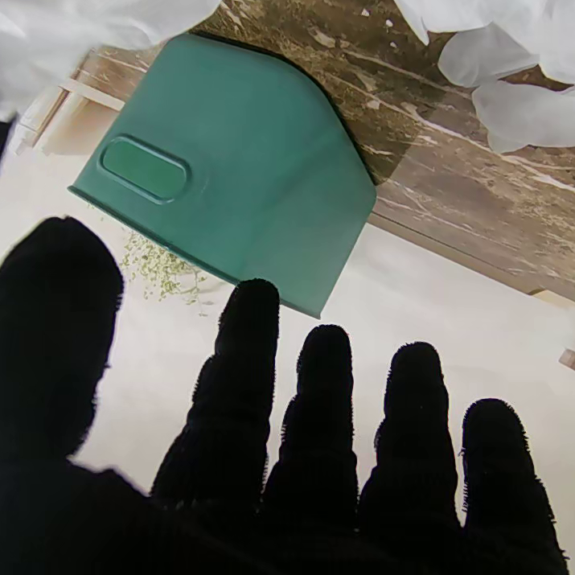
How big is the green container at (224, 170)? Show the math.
Real span ≈ 23.6 cm
Opposite edges: (129, 98), (358, 232)
Apparent span = √((358 − 129)² + (232 − 98)²) = 265 px
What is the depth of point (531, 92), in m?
0.184
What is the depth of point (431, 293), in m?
0.598
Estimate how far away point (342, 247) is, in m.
0.434
